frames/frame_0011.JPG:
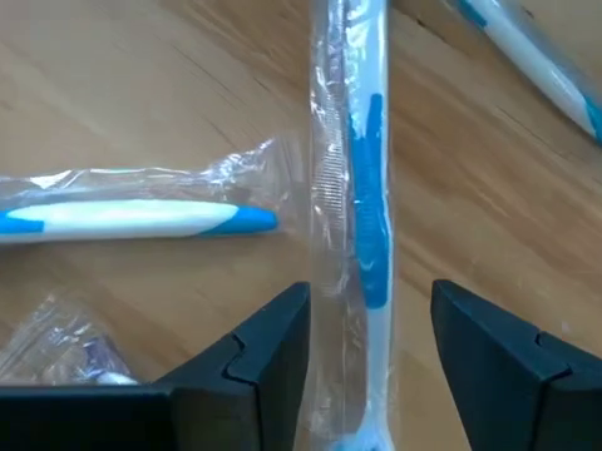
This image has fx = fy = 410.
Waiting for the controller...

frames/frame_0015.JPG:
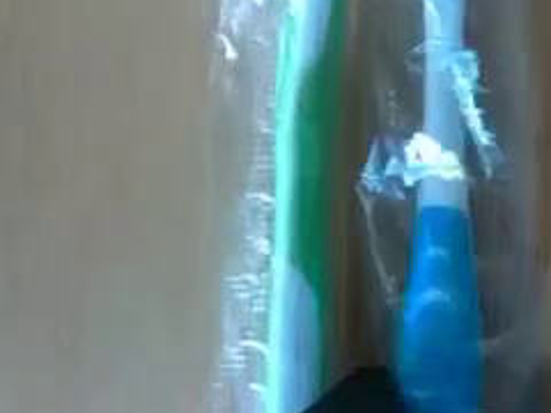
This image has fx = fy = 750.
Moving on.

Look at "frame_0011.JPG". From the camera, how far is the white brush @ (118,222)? I'd say 114 mm.
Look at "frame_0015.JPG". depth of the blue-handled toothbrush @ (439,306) I'd estimate 95 mm.
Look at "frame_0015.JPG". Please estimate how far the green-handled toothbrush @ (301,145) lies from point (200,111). About 18 mm apart.
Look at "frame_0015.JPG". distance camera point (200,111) Roughly 113 mm.
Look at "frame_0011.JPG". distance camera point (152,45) I'd estimate 128 mm.
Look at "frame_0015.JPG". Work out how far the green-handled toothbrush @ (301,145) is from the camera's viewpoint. 102 mm or so.
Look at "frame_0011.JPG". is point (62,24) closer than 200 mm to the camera Yes
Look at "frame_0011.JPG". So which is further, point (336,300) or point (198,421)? Point (336,300) is farther.
